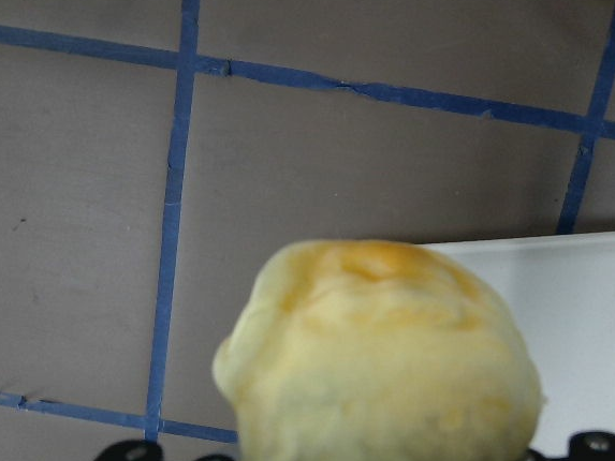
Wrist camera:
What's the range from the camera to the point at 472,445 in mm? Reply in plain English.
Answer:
The camera is 114 mm from the point at 472,445.
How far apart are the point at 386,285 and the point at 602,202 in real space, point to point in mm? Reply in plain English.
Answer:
My estimate is 190 mm.
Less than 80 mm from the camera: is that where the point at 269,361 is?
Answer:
No.
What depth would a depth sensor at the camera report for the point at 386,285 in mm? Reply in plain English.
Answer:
Looks like 174 mm.
